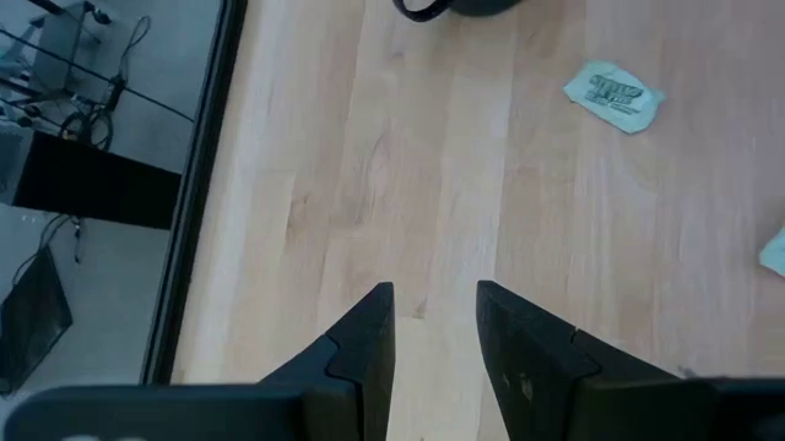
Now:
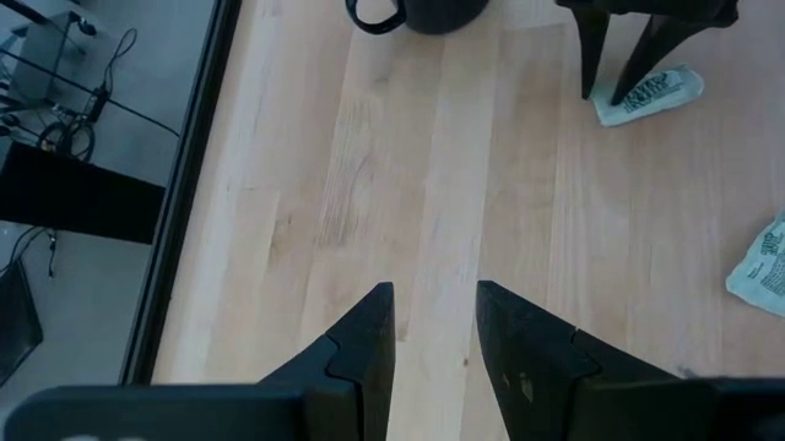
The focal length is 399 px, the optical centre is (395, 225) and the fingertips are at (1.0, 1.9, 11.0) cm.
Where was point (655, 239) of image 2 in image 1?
[684, 213]
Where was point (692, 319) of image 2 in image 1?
[722, 295]
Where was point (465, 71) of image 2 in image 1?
[486, 49]
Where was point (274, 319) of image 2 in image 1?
[291, 299]
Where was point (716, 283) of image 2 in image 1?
[750, 258]
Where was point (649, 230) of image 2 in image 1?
[677, 205]
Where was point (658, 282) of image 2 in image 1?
[686, 258]
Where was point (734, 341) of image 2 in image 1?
[768, 314]
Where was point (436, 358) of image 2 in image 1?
[455, 337]
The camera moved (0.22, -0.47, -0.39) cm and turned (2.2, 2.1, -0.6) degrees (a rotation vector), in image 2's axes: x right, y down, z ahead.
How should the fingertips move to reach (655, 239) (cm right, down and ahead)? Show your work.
Same point in image 1: (684, 213)
Lens distortion: small
With the camera's turn undone = (684, 213) rotated by (-2.2, -2.1, 0.6) degrees = (662, 231)
Disparity in y = 231 - 239 = -8 px, too small to triangulate
Depth by eye: about 24.5 cm
Right of the camera: about 16.2 cm
Down from the camera: about 0.9 cm
From the fingertips = (right, down, depth) - fingertips = (16.2, 0.9, 24.5) - (1.0, 1.9, 11.0) = (15.2, -1.0, 13.5) cm
Between the fingers? no
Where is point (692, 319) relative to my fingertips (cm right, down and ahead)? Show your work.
Same point in image 1: (722, 295)
Lens distortion: small
With the camera's turn undone = (722, 295) rotated by (-2.2, -2.1, 0.6) degrees = (700, 312)
Disparity in x = 700 - 692 = 8 px, too small to triangulate
Depth by eye: about 22.8 cm
Right of the camera: about 17.2 cm
Down from the camera: about 5.5 cm
From the fingertips = (right, down, depth) - fingertips = (17.2, 5.5, 22.8) - (1.0, 1.9, 11.0) = (16.2, 3.6, 11.8) cm
Between the fingers? no
